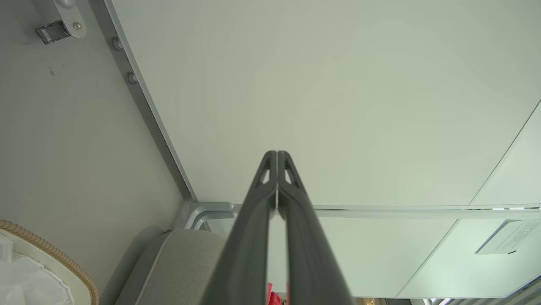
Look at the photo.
> Length of the straight line joining the pale wall panel at (337, 84) and pixel (156, 40)? Reply in plain English.
Straight-line distance, the pale wall panel at (337, 84) to pixel (156, 40): 49.5 cm.
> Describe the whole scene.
A dark grey two-fingered gripper points up the middle of the view towards large, pale, smooth panels edged with metal strips. A grey wall with a metal fitting is on the left, and below it are a rounded grey object and part of a white-lined container with a tan woven-looking rim. Small bits of red show behind the gripper at the bottom, and a printed white label is on a panel at the right.
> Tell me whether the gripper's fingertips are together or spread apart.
Together
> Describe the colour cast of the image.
Slightly greenish
> Is pixel (156, 40) less than 30 cm away from where the picture was taken?
No
